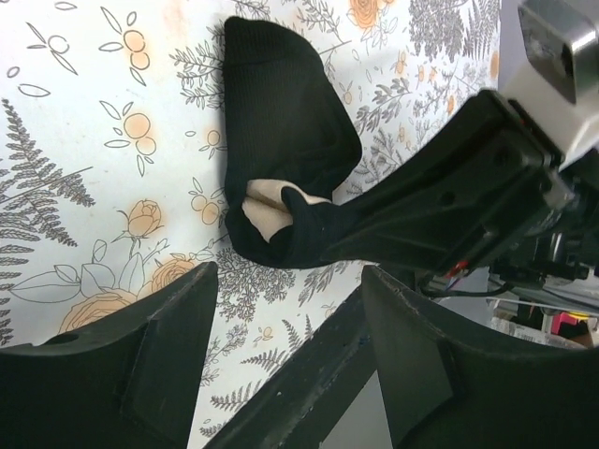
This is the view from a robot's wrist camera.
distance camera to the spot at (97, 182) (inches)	6
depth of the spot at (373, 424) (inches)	17
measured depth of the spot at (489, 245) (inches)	8
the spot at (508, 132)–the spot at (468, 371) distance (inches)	6
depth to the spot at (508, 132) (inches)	7
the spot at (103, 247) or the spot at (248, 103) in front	spot at (103, 247)
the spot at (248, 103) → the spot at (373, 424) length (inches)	16
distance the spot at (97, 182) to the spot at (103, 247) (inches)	1
